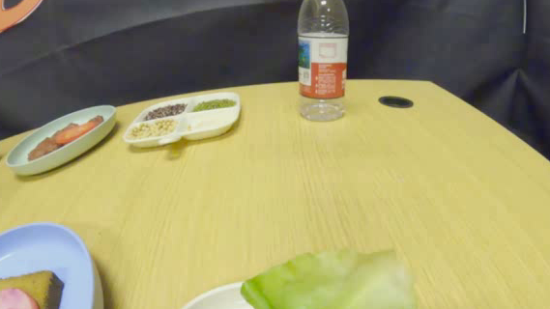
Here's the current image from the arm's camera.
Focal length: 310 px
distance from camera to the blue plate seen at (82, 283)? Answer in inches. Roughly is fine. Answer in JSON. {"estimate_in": 7}
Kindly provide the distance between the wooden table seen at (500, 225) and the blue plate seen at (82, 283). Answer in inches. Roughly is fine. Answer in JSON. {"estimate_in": 13}
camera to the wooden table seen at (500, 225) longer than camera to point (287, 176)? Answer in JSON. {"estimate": false}
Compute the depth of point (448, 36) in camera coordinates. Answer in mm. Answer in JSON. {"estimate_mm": 669}
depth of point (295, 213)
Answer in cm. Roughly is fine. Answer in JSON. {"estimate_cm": 25}
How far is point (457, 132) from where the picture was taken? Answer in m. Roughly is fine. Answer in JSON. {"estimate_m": 0.37}
